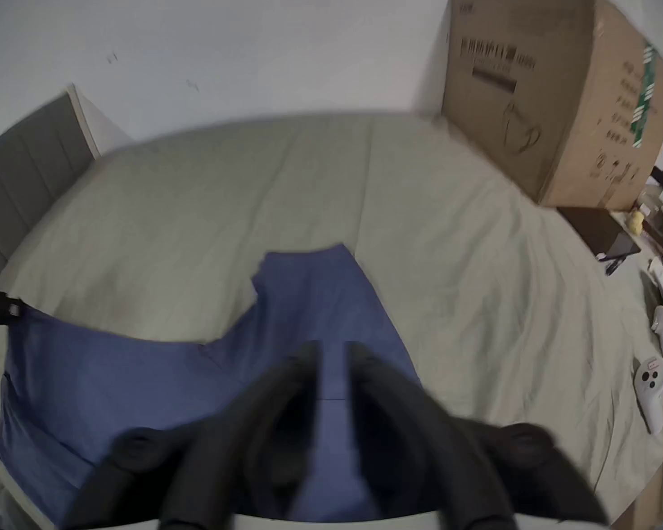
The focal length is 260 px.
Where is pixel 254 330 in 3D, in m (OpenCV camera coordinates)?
(-0.084, 0.073, 0.271)

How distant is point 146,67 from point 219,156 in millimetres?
581

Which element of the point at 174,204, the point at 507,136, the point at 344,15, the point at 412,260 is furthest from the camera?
the point at 344,15

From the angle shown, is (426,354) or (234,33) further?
(234,33)

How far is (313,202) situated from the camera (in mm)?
424

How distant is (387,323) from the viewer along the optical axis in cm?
27.6

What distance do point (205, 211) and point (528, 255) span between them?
559mm

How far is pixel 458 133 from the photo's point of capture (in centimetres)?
66.7

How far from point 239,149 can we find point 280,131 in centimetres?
14.3

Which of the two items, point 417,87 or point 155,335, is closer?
point 155,335

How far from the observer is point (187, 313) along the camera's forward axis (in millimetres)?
288

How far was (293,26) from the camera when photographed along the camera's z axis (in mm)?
568

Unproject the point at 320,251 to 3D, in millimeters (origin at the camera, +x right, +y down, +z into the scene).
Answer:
(-15, -19, 348)

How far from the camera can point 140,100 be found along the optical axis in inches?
26.12

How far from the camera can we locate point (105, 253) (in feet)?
1.175

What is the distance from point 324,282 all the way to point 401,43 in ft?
2.816

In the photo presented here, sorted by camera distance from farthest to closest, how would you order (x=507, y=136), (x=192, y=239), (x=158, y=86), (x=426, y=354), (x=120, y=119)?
(x=120, y=119)
(x=158, y=86)
(x=507, y=136)
(x=192, y=239)
(x=426, y=354)

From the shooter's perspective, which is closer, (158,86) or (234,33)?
(234,33)

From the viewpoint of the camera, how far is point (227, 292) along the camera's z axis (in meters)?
0.309

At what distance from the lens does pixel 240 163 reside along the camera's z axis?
540 mm

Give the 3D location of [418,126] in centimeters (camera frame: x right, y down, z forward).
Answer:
(27.2, -42.1, 68.3)

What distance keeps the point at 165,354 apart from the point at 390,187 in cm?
43.9

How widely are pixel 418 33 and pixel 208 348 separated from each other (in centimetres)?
102.7
